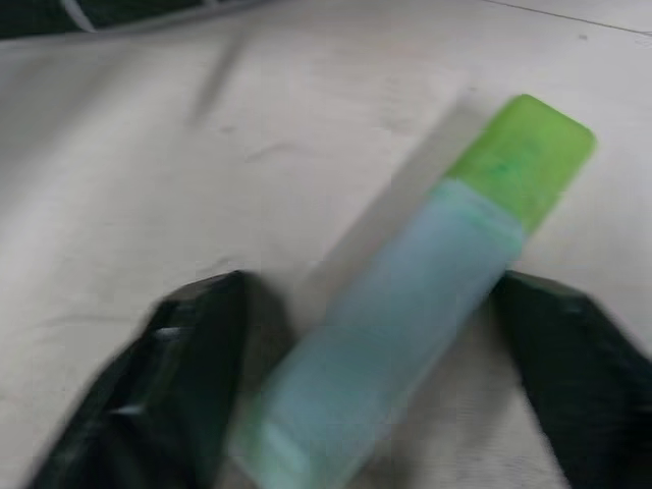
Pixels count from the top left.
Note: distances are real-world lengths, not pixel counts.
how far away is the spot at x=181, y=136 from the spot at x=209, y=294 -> 0.061 metres
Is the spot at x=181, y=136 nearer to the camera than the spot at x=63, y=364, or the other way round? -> the spot at x=63, y=364
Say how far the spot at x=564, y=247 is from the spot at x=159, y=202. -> 0.106 metres
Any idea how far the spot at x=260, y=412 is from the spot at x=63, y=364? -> 0.052 metres
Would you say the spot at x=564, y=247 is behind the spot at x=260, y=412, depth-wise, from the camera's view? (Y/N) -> Y
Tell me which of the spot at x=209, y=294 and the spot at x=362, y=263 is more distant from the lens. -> the spot at x=362, y=263
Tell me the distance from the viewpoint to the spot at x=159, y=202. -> 0.109 metres
